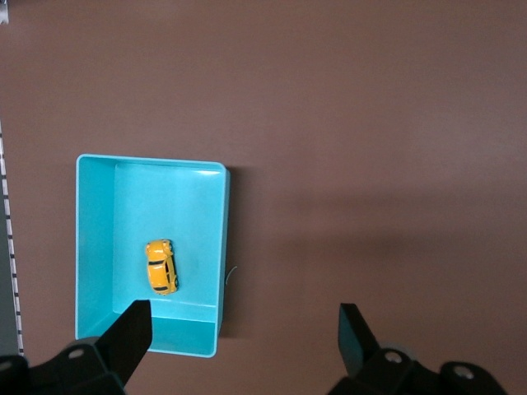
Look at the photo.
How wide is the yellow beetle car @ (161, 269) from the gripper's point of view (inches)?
1.8 in

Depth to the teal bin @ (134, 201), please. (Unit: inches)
24.0 in

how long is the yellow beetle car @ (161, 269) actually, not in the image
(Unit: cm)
10.3 cm

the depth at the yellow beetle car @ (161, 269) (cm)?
58.0 cm

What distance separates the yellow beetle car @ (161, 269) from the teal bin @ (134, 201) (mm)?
142 mm

